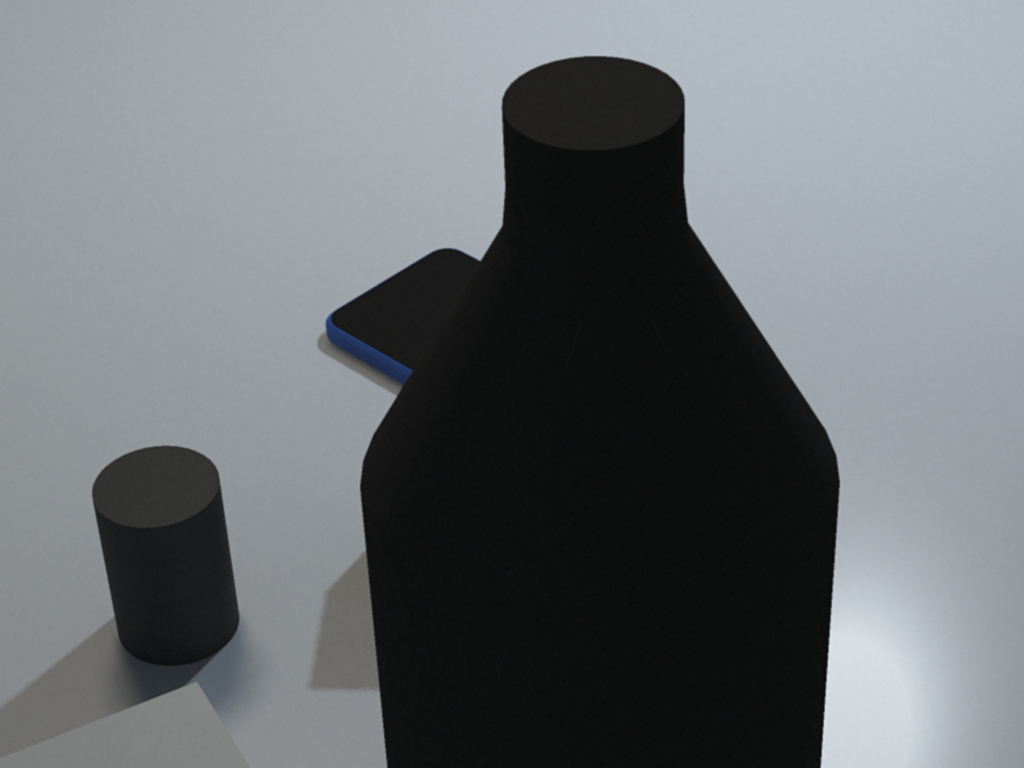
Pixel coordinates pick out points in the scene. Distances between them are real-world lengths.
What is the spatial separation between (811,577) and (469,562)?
0.062m

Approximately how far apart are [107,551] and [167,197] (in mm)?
265

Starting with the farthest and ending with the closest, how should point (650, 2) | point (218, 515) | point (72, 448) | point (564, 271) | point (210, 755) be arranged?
1. point (650, 2)
2. point (72, 448)
3. point (218, 515)
4. point (210, 755)
5. point (564, 271)

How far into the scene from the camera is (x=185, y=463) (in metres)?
0.712

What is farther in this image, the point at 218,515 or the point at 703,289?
the point at 218,515

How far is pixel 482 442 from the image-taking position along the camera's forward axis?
395 mm

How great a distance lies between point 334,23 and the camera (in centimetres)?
104.7

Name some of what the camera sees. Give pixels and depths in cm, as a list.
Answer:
- cylinder [167, 554]: 69.6 cm

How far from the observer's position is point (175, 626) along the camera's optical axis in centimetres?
71.4

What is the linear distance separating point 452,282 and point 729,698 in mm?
472

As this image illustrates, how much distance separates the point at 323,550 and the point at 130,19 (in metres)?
0.383

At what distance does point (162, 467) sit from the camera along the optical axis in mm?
711

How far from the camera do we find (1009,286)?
0.868m

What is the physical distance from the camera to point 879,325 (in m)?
0.852

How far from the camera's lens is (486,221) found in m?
0.915

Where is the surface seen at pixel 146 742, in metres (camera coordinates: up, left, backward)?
(-0.101, 0.103, -0.656)

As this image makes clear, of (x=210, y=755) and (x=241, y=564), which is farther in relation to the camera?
(x=241, y=564)

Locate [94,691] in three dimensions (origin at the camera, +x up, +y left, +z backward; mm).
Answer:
(-95, 128, -716)
